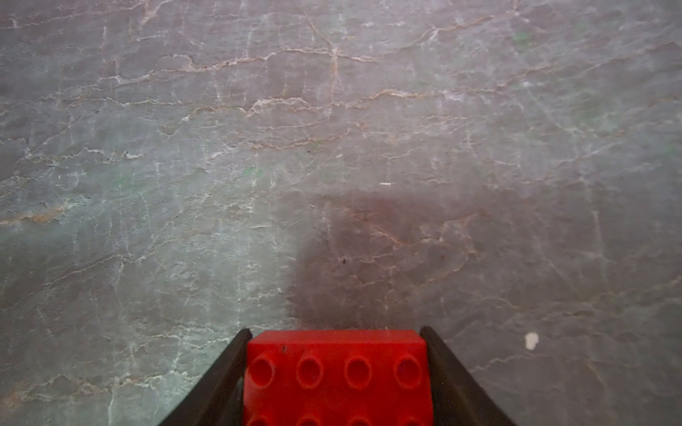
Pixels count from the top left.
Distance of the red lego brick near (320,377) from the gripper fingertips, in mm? 25 mm
